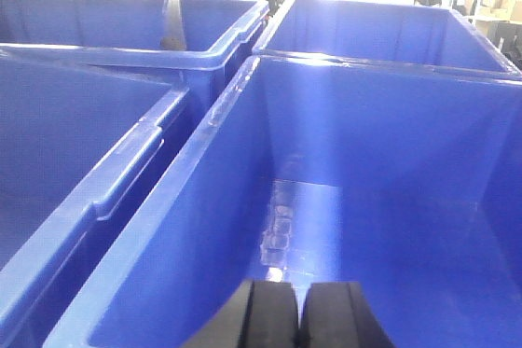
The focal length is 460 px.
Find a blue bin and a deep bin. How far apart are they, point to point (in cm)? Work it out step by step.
Blue bin: at (390, 34), depth ≈ 92.9 cm
Deep bin: at (326, 172), depth ≈ 62.4 cm
Offset in the image plane ≈ 33.3 cm
Depth offset = 92.9 - 62.4 = 30.5 cm
Straight-line distance = √(offset in the image plane² + depth offset²) = √(33.3² + 30.5²) = 45.2 cm
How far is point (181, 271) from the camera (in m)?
0.319
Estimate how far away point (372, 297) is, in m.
0.464
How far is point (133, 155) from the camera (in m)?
0.347
